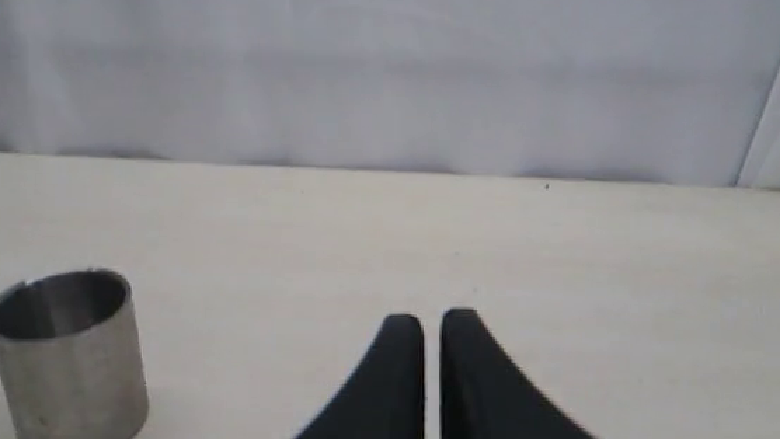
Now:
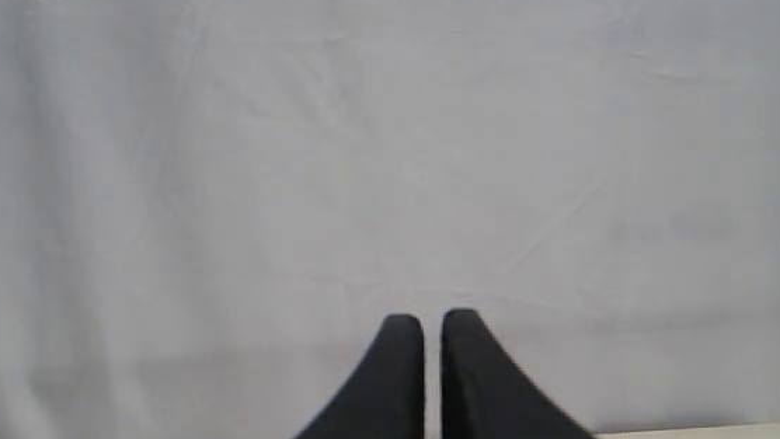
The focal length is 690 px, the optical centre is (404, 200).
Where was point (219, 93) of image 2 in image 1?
out of view
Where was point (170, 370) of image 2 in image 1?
[92, 60]
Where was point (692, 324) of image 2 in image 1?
[644, 81]
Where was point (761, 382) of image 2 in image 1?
[693, 146]
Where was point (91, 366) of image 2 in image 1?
[3, 44]
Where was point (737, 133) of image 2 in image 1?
out of view
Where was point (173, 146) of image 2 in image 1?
out of view
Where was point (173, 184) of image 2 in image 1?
out of view
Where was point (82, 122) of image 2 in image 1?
out of view
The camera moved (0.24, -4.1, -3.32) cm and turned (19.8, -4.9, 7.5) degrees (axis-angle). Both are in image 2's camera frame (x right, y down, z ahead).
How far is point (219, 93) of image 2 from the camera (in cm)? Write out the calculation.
Same point in image 1: out of view, so can't triangulate
Depth by eye ≈ 71.5 cm
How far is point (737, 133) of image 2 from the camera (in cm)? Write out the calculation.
Same point in image 1: out of view, so can't triangulate
Depth by eye ≈ 66.7 cm
